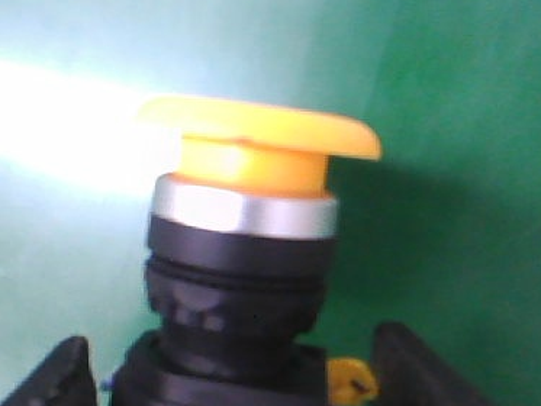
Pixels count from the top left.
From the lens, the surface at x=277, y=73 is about 170 mm away.
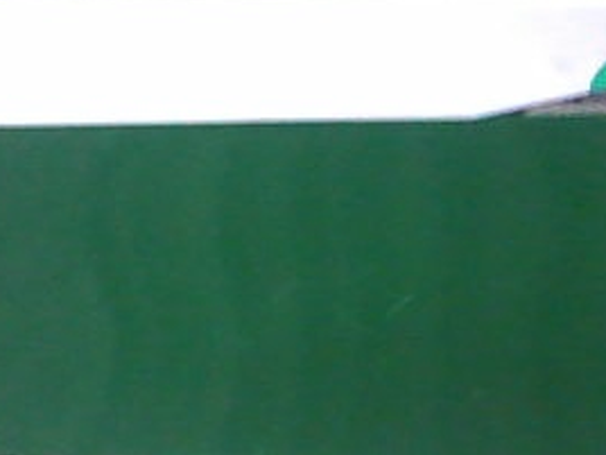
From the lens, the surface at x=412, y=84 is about 522 mm away.
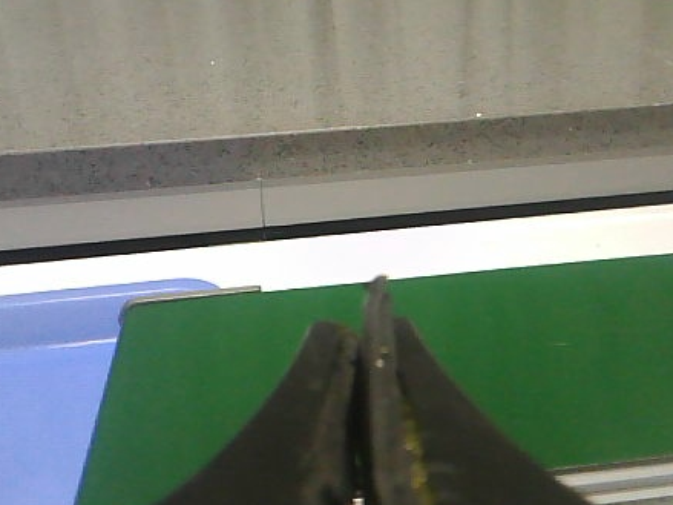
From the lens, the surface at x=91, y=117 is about 614 mm away.
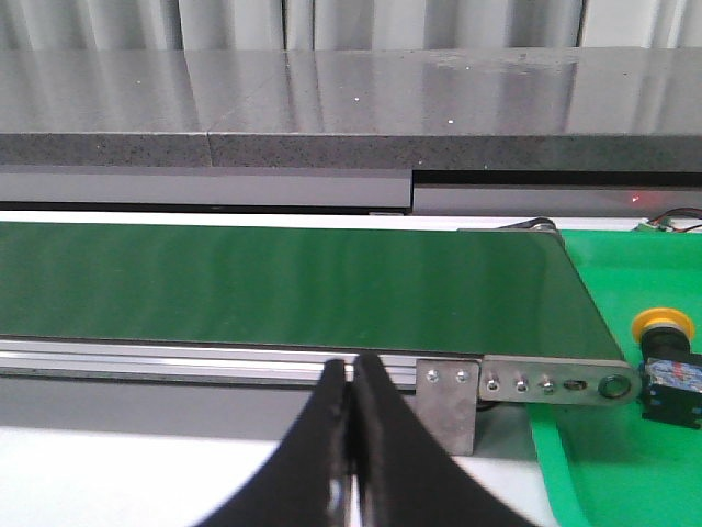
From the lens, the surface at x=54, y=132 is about 581 mm away.
